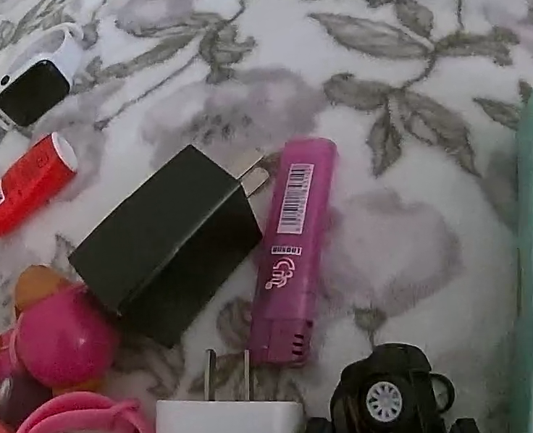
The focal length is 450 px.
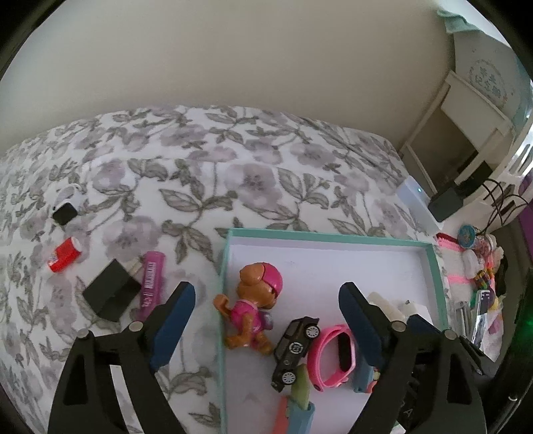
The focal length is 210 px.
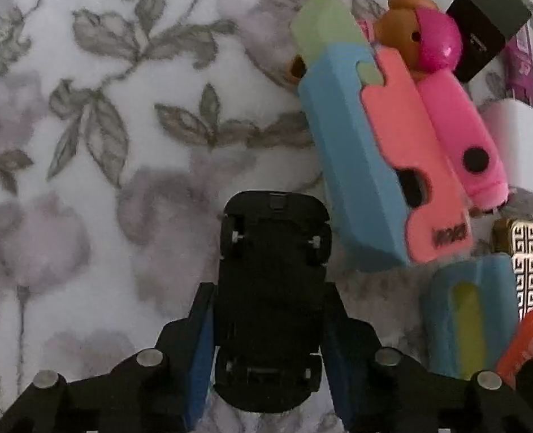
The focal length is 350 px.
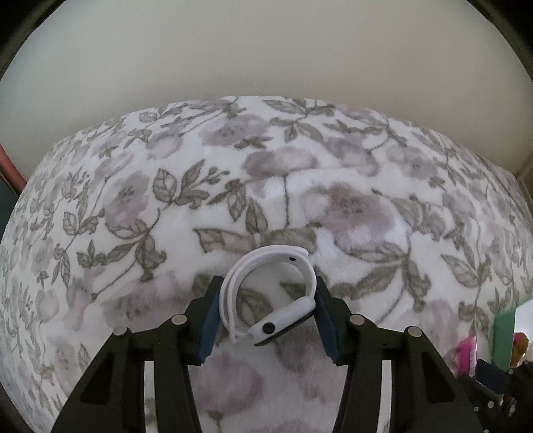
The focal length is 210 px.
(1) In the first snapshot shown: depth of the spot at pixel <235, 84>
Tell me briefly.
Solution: Roughly 19.5 cm from the viewpoint.
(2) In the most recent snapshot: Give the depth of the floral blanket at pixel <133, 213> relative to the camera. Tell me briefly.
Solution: Looks like 16.2 cm.
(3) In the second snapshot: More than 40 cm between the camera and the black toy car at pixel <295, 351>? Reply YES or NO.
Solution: NO.
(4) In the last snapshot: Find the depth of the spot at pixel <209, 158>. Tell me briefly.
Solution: Somewhere near 18.9 cm.
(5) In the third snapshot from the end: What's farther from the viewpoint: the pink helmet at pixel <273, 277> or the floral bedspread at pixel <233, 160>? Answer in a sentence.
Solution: The farther one is the floral bedspread.
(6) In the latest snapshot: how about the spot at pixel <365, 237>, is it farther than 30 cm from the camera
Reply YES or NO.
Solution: NO.
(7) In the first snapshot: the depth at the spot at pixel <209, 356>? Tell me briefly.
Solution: Approximately 14.4 cm.
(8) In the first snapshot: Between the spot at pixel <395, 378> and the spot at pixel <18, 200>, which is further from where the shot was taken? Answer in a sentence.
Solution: The farther one is the spot at pixel <18, 200>.
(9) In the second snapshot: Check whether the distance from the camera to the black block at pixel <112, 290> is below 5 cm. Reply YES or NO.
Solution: NO.
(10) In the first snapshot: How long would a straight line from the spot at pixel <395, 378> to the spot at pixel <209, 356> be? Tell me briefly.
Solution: 7.2 cm
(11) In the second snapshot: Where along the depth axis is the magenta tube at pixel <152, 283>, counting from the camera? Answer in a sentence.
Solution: The camera is 16.9 cm from the magenta tube at pixel <152, 283>.
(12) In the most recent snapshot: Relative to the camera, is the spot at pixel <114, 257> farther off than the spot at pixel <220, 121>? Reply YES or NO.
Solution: NO.
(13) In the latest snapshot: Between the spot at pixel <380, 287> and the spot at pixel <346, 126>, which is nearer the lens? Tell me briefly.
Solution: The spot at pixel <380, 287>, it seems.
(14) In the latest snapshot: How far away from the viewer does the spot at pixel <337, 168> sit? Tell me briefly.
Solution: Looks like 17.6 cm.
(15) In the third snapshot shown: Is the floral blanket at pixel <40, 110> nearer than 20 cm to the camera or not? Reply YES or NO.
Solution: YES.
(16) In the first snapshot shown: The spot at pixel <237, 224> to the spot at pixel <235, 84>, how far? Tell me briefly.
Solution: Around 8.5 cm, point to point.
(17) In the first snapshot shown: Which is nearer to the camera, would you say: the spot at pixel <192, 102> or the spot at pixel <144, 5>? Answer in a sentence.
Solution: The closer one is the spot at pixel <192, 102>.
